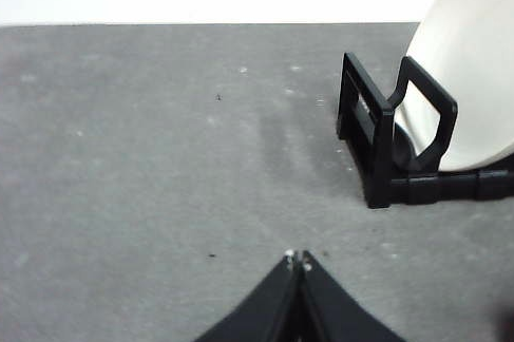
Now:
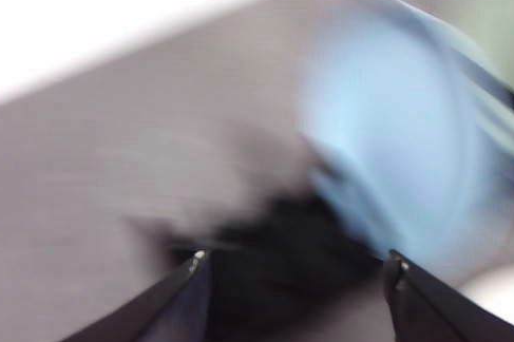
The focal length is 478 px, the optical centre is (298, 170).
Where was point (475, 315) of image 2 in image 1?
on the gripper
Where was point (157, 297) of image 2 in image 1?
on the gripper
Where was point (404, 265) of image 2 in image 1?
on the gripper
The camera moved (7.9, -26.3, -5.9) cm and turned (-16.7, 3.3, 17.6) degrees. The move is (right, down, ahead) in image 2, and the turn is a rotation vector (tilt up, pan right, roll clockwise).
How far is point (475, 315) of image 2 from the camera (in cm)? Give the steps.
In image 1: it moves with the camera, so can't triangulate
Depth by eye ≈ 9.3 cm
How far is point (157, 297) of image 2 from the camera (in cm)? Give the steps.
In image 1: it moves with the camera, so can't triangulate
Depth by eye ≈ 10.2 cm
